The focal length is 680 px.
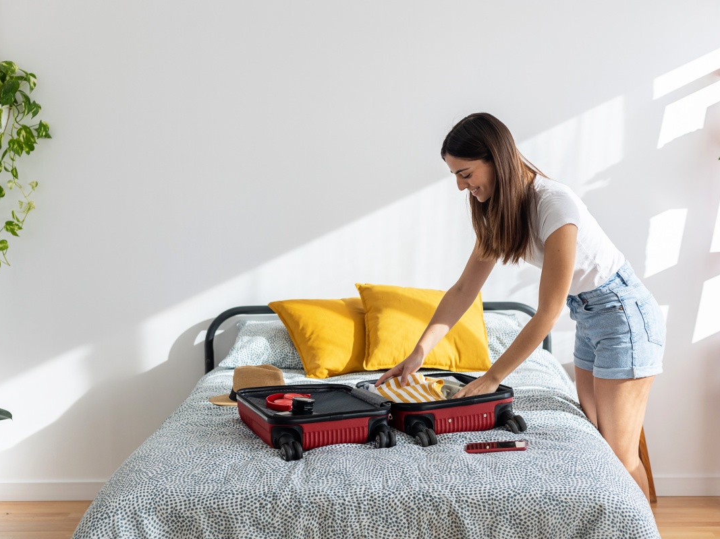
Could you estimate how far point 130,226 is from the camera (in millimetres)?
2897

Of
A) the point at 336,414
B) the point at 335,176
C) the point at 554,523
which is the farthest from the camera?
the point at 335,176

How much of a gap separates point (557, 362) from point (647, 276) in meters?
0.61

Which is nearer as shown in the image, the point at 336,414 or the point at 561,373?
the point at 336,414

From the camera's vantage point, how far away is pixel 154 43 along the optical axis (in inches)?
113

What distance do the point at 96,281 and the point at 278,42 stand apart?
129 cm

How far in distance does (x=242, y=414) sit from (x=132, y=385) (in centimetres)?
136

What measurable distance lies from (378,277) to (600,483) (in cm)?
168

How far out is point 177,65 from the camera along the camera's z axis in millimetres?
2874

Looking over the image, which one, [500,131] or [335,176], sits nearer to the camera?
[500,131]

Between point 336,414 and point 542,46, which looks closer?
point 336,414

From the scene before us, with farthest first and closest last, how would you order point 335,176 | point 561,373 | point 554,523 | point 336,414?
point 335,176
point 561,373
point 336,414
point 554,523

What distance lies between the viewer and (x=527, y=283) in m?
2.91

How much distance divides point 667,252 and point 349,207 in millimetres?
1359

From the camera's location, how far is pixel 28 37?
2861 millimetres

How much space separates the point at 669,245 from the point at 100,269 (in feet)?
7.95

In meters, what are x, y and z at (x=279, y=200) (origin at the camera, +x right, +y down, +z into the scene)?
(-0.34, -0.30, 2.90)

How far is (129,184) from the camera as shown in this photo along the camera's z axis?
2.89 metres

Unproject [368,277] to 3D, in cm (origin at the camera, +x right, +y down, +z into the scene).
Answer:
(4, 3, 292)

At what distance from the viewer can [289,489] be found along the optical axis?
4.33ft

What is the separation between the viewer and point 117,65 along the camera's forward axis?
2.87 m

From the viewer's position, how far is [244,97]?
2.88 m

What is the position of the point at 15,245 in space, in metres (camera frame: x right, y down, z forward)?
(-1.48, -0.10, 2.90)
